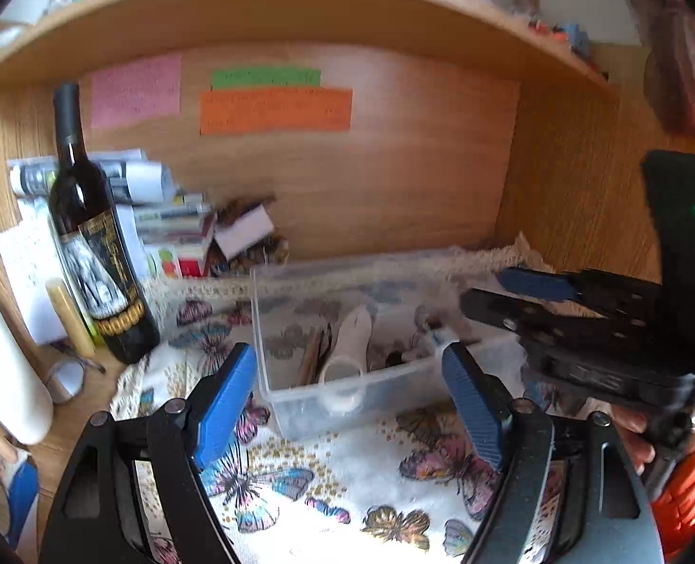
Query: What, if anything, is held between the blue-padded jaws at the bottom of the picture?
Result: Nothing is held between the open jaws.
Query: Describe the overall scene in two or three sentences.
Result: A clear plastic bin with a few items inside sits on a butterfly-patterned cloth in a wooden nook. A dark bottle, papers and small books stand on the left, and colored paper notes are stuck to the back panel. Black gripper jaws with blue pads reach in from the bottom, and another similar gripper is visible on the right.
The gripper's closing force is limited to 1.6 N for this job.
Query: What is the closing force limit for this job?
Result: The closing force limit is 1.6 N.
Query: How far does the camera sit from pixel (392, 314)? Give it in millimetres.
Result: 355
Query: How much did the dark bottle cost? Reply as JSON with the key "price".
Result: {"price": "cannot tell from the photo"}
